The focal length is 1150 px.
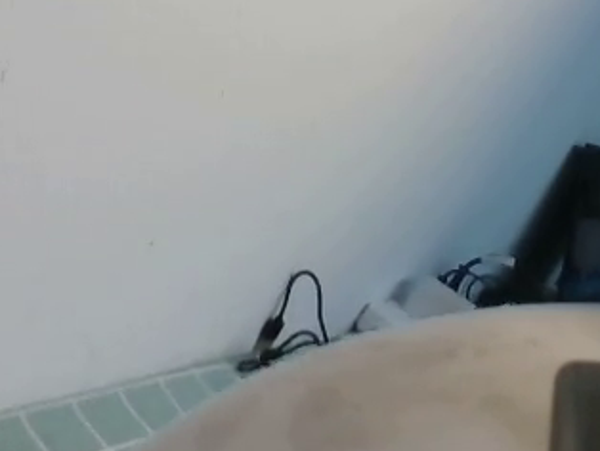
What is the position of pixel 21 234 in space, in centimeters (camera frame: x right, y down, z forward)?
(-13.0, 0.4, 54.7)

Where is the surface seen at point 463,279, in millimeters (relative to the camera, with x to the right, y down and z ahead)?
(154, 51, 1083)

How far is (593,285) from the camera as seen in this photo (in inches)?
56.51

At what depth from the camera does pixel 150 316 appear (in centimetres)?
68.0

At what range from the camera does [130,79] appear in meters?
0.54

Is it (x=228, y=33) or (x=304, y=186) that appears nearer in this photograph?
(x=228, y=33)

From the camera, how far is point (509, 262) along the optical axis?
1158 millimetres

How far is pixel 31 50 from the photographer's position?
0.48 meters

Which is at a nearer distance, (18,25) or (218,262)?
(18,25)

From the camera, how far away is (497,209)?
1055mm

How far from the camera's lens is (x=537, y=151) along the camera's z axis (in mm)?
1048

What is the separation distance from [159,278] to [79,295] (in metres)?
0.06

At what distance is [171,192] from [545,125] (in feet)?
1.65

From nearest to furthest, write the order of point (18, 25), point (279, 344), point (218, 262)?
point (18, 25)
point (218, 262)
point (279, 344)

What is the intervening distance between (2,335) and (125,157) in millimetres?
107

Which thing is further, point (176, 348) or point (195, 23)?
point (176, 348)

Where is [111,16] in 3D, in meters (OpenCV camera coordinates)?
(-0.082, -0.091, 0.503)

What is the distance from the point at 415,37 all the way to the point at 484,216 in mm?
336

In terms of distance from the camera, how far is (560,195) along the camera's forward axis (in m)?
1.19

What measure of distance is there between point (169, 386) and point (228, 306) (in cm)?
6.2

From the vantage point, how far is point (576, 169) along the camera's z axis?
1184mm

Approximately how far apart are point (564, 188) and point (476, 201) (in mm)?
225

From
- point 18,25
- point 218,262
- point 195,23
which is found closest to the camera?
point 18,25
